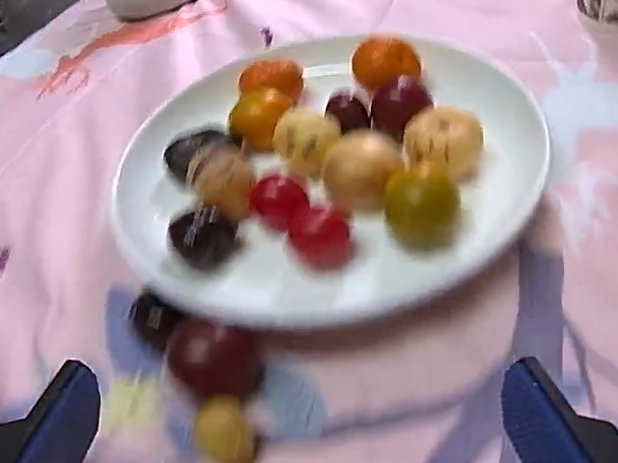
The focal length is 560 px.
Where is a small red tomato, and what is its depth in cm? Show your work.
Pixel: (318, 235)
Edges: (289, 238), (351, 238)
Span in pixels = 351 - 289 = 62 px
Real span ≈ 3.0 cm
Depth = focal length · real span / span in pixels = 560 · 3.0 / 62 = 27.1 cm
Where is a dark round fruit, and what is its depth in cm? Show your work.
Pixel: (218, 361)
Edges: (166, 351), (262, 372)
Span in pixels = √((262 - 166)² + (372 - 351)²) = 98 px
Real span ≈ 4.2 cm
Depth = focal length · real span / span in pixels = 560 · 4.2 / 98 = 24.0 cm
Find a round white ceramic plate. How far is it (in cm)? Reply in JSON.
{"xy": [263, 288], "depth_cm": 27.9}
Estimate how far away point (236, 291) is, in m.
0.279
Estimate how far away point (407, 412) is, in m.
0.221
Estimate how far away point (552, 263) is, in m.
0.258
